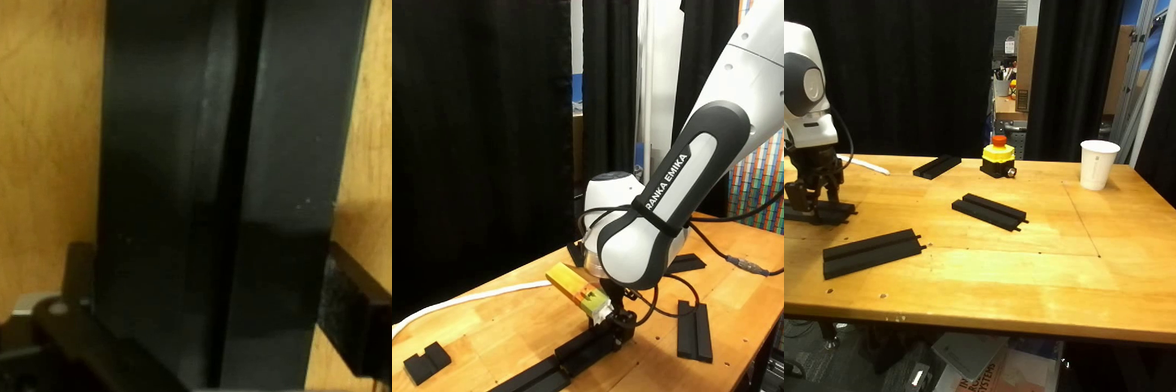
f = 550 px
1. Depth reading at the spot at pixel (168,177)? Give it in inches. Digits only.
5.6
2. Say the depth of the spot at pixel (341,305). Give it in inches. Digits only.
5.9
3. depth check: the spot at pixel (223,11) beyond the spot at pixel (384,162)?
No
4. depth of the matte-black grooved bar at pixel (155,168)
Give it in inches. Digits only.
5.6
